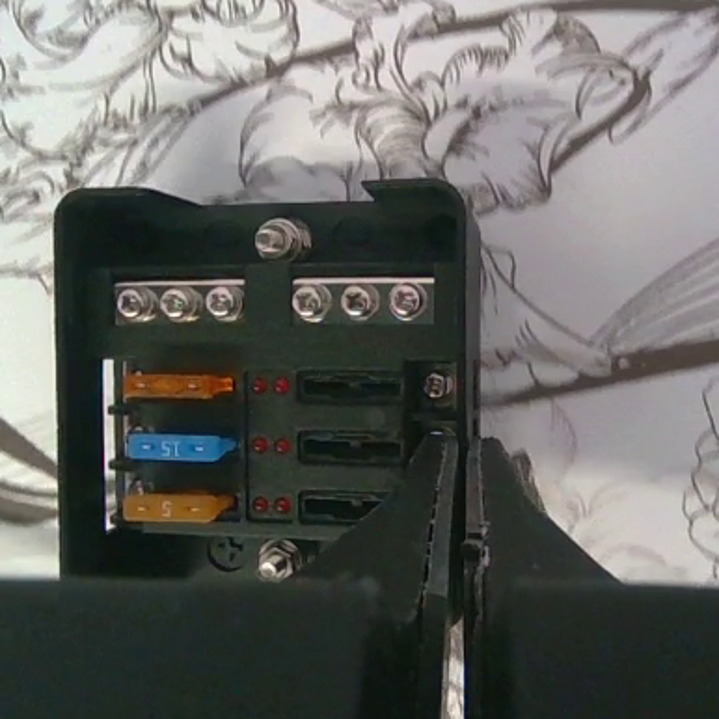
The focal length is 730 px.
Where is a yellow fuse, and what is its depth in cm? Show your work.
Pixel: (142, 509)
Opposite edges: (123, 508), (230, 508)
Size in the image = 230 - 123 = 107 px
True size ~ 2.2 cm
Distance = focal length * true size / size in the image = 730 * 2.2 / 107 = 15.0 cm
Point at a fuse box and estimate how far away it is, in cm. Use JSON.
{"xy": [263, 356], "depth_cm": 15.0}
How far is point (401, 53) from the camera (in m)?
0.173
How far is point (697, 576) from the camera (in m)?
0.168
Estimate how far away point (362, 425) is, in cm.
14.9
